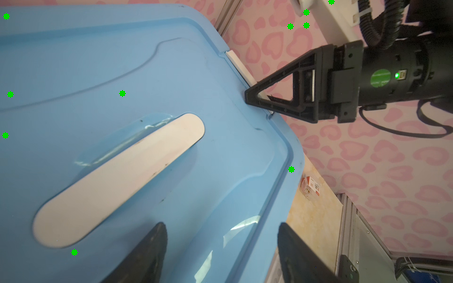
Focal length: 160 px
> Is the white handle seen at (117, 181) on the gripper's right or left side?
Left.
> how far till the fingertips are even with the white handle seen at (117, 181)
13 millimeters or so.
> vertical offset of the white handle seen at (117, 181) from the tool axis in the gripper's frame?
26 millimeters up.
